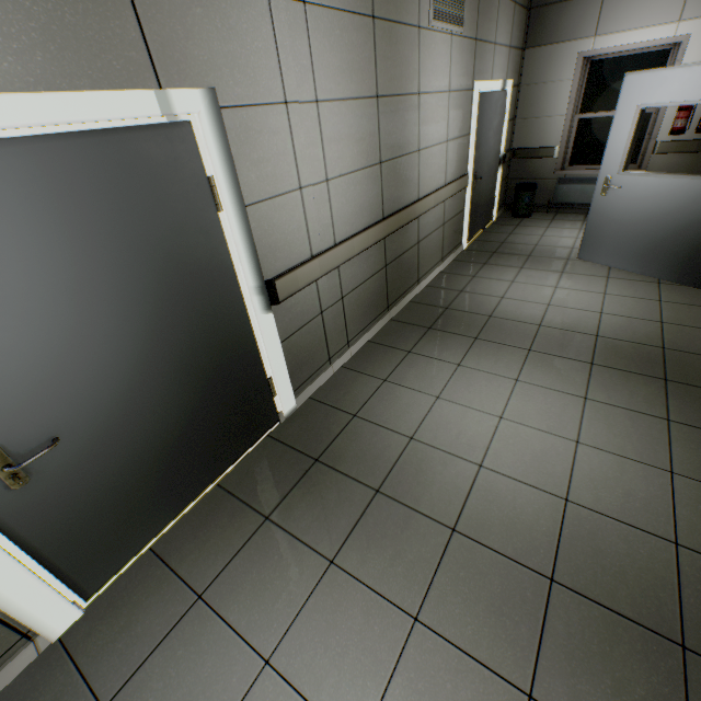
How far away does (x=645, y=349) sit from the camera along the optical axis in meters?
3.14

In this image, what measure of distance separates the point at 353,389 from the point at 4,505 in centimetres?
222

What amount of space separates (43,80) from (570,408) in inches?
134

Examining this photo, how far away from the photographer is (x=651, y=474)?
215cm

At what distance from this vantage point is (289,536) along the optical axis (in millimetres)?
2066

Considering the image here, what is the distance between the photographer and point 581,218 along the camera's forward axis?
6.41 m

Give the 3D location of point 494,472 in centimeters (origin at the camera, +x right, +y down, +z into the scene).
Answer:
(94, 79, 228)

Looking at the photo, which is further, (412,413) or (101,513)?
(412,413)

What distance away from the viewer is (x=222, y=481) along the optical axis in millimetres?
2438

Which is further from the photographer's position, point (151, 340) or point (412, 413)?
point (412, 413)

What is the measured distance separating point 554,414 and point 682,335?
5.85 feet

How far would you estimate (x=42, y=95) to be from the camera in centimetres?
125

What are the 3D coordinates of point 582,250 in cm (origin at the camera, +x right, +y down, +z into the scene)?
(315, -136, 477)

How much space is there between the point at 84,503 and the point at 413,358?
2.63 metres

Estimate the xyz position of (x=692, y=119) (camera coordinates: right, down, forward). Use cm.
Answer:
(517, -348, 529)

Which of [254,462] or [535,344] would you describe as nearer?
[254,462]

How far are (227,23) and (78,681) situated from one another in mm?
3221

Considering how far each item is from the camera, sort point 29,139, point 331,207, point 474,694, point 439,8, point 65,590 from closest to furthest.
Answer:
point 29,139 → point 474,694 → point 65,590 → point 331,207 → point 439,8

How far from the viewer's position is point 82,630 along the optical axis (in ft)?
5.82

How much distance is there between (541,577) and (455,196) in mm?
4577

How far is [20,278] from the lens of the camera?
1.33 meters

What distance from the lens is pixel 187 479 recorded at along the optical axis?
7.24 ft

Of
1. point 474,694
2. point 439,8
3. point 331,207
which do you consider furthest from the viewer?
point 439,8
